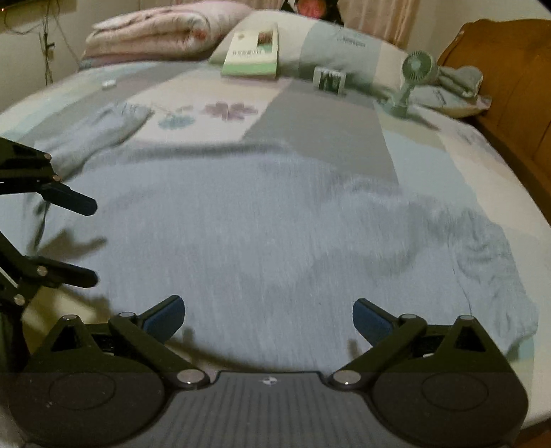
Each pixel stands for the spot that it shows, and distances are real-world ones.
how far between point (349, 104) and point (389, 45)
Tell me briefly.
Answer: Roughly 0.468 m in a straight line.
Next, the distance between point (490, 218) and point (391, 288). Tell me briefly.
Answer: About 0.284 m apart.
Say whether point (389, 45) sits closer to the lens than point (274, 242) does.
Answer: No
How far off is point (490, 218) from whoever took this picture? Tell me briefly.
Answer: Somewhere near 0.321 m.
